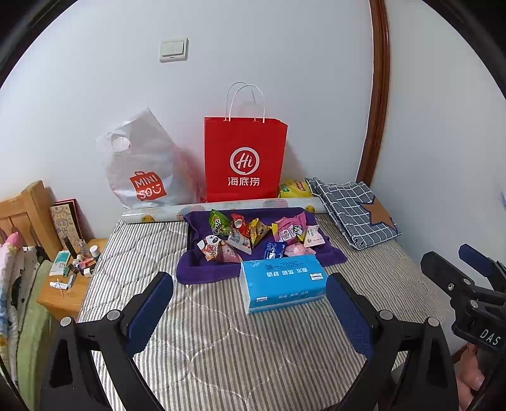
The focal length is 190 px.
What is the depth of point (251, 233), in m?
0.463
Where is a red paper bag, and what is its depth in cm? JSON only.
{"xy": [243, 150], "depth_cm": 51.4}
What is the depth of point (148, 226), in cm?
50.1
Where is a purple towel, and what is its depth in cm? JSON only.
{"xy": [194, 268], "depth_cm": 35.1}
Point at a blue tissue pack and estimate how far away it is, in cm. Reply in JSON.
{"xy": [276, 283], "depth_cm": 31.2}
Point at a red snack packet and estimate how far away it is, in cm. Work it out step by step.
Position in the image: (237, 220)
Edge pixels: (234, 213), (246, 237)
Size in pixels = √((246 - 234)² + (237 - 213)²) = 27 px
Physical size ≈ 6.3 cm
Depth = focal length · physical size / size in pixels = 190 · 6.3 / 27 = 44.3 cm
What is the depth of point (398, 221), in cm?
60.4
